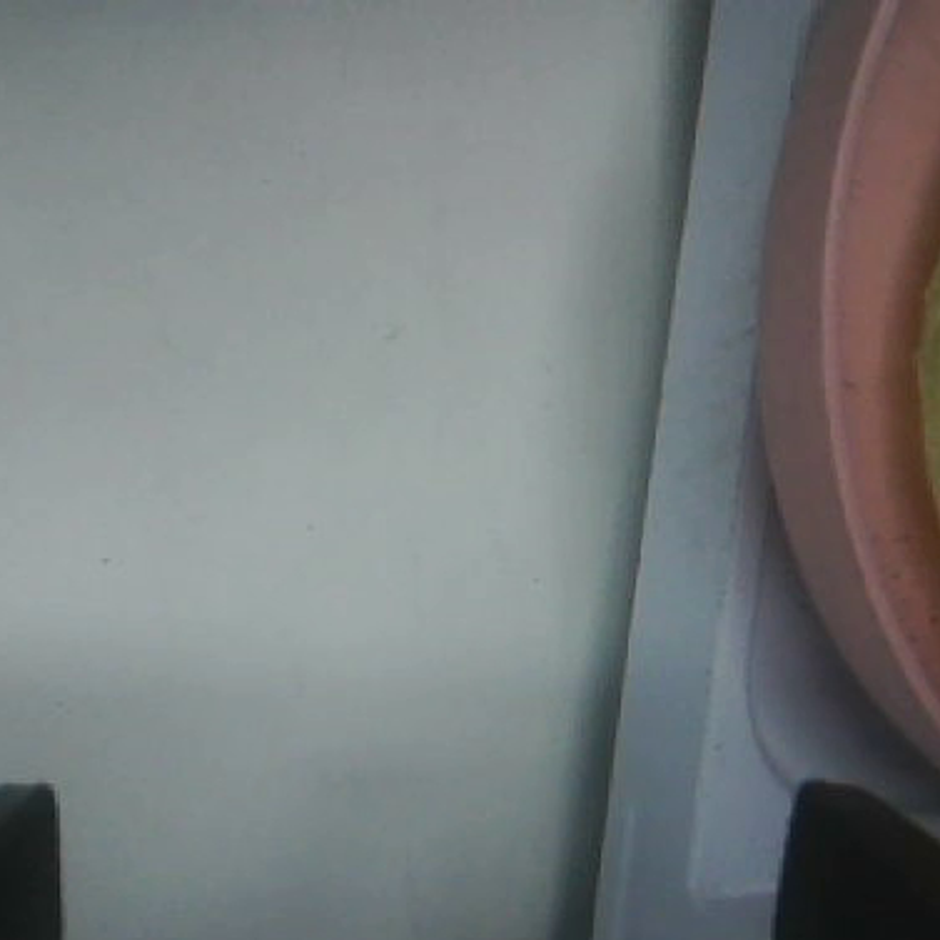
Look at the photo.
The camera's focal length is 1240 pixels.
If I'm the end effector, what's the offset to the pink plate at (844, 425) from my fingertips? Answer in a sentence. In gripper coordinates, the offset from the fingertips to the pink plate is 71 mm right, 18 mm up and 97 mm forward.
